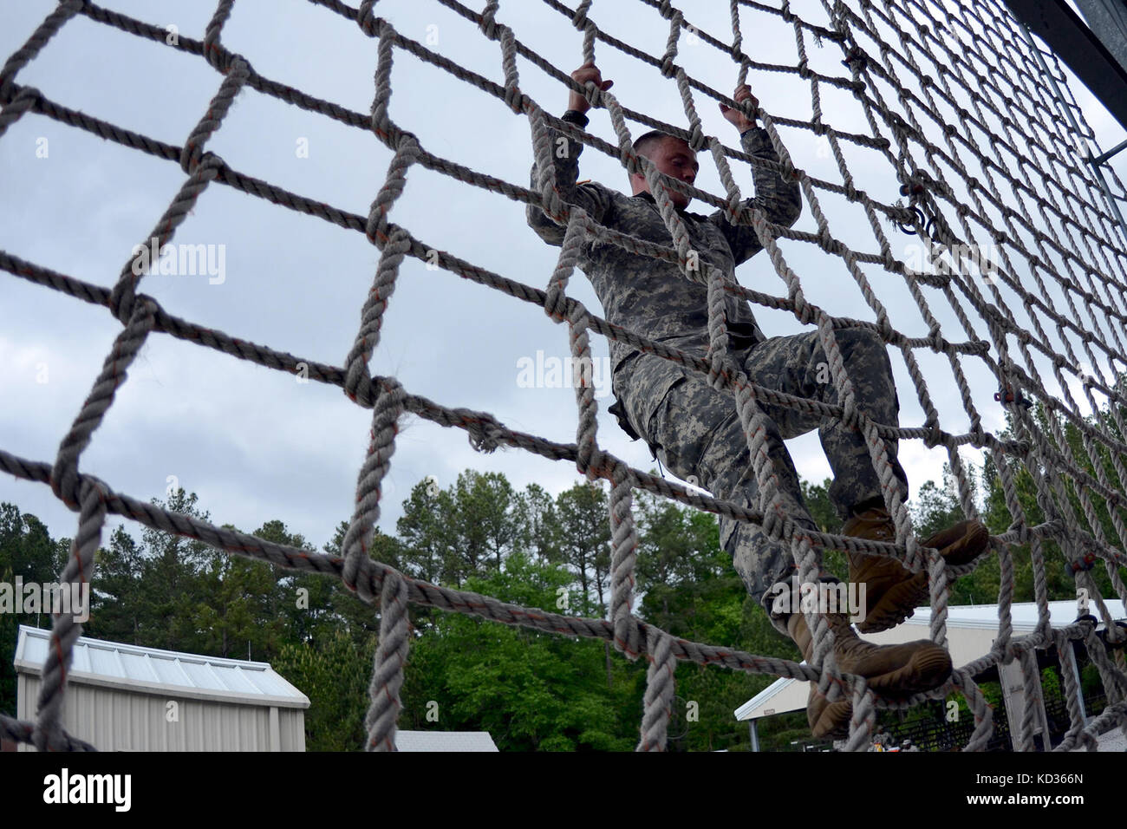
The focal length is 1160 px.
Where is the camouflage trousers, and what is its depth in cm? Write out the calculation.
Pixel: (727, 457)
Opposite edges: (687, 479), (891, 375)
Size in pixels = √((891 − 687)² + (479 − 375)²) = 229 px
True size ≈ 56.6 cm
Depth = focal length × true size / size in pixels = 1160 × 56.6 / 229 = 286.7 cm
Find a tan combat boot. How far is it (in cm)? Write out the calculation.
Pixel: (870, 666)
Opposite edges: (811, 683), (950, 664)
Size in pixels = √((950 − 811)² + (683 − 664)²) = 140 px
True size ≈ 27.6 cm
Depth = focal length × true size / size in pixels = 1160 × 27.6 / 140 = 228.7 cm
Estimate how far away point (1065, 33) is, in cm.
396.5
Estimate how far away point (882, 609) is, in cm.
267.2
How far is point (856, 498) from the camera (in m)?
2.787
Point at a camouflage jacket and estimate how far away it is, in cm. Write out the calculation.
Pixel: (661, 280)
Opposite edges: (643, 434), (743, 133)
Size in pixels = √((743 − 643)² + (434 − 133)²) = 317 px
True size ≈ 90.6 cm
Depth = focal length × true size / size in pixels = 1160 × 90.6 / 317 = 331.5 cm
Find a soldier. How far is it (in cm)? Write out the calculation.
Pixel: (713, 414)
Opposite edges: (573, 75), (911, 694)
Size in pixels = √((911 − 573)² + (694 − 75)²) = 705 px
True size ≈ 176.9 cm
Depth = focal length × true size / size in pixels = 1160 × 176.9 / 705 = 291.1 cm
